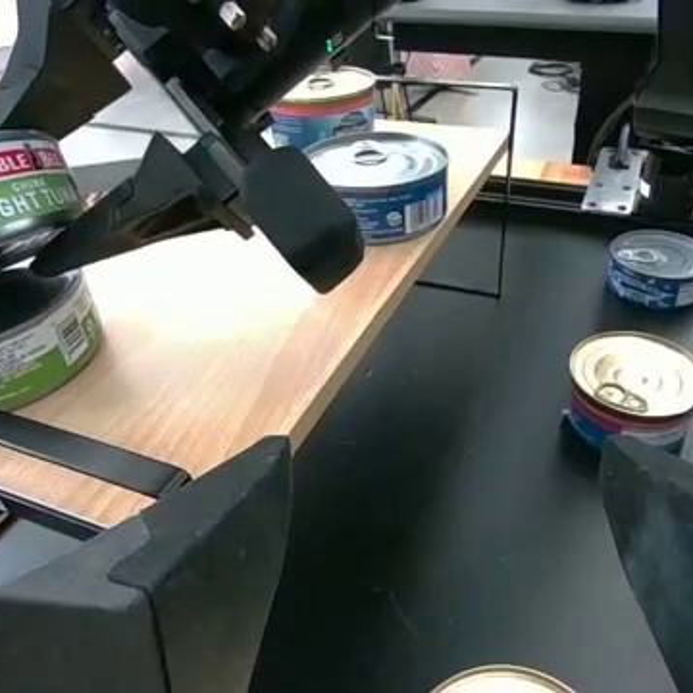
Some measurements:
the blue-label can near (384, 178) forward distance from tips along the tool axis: 23.9 cm
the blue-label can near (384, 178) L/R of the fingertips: left
